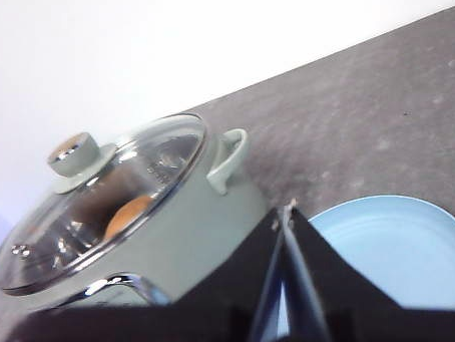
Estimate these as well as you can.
Prompt: To centre the lid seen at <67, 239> in the photo, should the camera be panned right or left?
Response: left

Prompt: Using clock directions with 12 straight ahead, is the light-blue plate seen at <401, 241> nearer 9 o'clock or 3 o'clock for someone in front of the camera facing it?
Response: 9 o'clock

Prompt: Someone sees this photo reflected in a mirror. Which half, left or right, should they look at to find the light-blue plate seen at <401, 241>?
Response: left

Prompt: Would cropping away the right half of the photo leave the lid in it?
Response: yes

